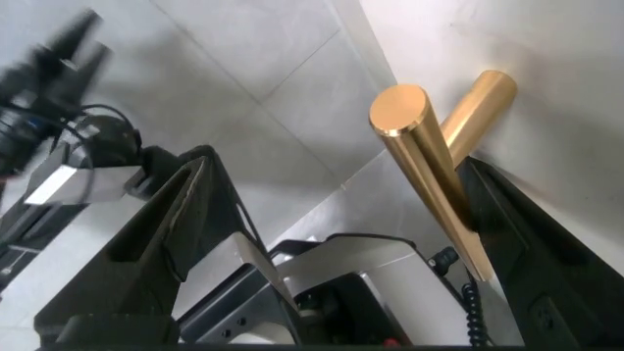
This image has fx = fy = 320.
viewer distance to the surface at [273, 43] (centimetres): 71.1
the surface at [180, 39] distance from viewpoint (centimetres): 64.4
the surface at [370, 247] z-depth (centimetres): 59.3
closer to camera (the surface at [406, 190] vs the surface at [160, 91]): surface at [160, 91]
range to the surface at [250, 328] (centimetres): 39.4
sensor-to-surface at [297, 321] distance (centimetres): 39.0
